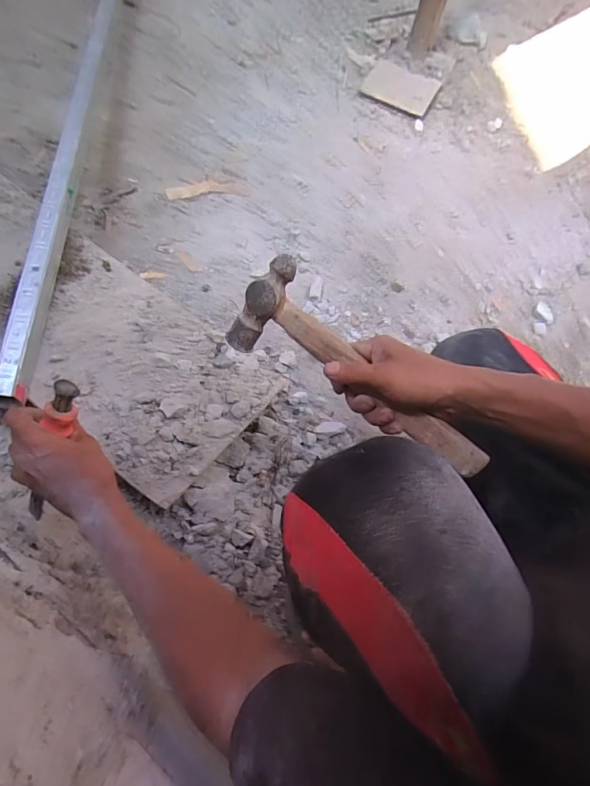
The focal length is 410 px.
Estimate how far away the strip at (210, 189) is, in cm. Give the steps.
Endpoints: (164, 194), (244, 185)
Actual size: about 18.3 cm
Apparent size = sqrt((244 - 164)^2 + (194 - 185)^2) = 81 px
Distance from the camera = focal length * actual size / apparent size = 410 * 18.3 / 81 = 92.6 cm
